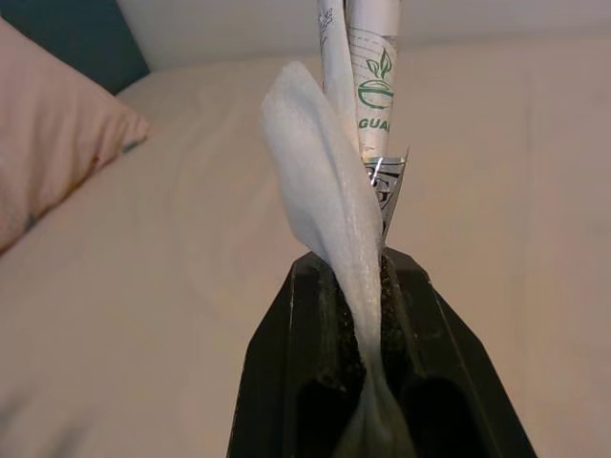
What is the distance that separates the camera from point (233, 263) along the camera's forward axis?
41.1 cm

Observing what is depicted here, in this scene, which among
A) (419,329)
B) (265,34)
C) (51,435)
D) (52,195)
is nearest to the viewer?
(419,329)

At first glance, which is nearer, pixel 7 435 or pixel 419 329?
pixel 419 329

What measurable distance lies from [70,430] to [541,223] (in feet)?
1.471

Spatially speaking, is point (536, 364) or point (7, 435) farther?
point (7, 435)

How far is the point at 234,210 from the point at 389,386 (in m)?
0.434

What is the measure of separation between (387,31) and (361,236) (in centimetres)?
6.3

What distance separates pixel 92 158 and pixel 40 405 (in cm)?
45.1

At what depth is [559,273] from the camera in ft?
1.013

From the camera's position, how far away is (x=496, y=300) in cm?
30.5

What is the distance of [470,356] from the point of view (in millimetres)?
61

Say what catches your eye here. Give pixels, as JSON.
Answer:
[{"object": "wrapper", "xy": [354, 143]}]

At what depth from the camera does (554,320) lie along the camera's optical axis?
28.1cm

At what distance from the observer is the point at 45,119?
1.997ft

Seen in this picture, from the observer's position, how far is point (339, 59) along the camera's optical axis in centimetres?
10.0

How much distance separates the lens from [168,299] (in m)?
0.397

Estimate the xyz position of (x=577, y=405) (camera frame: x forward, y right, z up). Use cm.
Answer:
(23.3, 16.5, -11.0)

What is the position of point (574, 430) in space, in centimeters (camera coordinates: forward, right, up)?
(22.3, 15.6, -12.0)
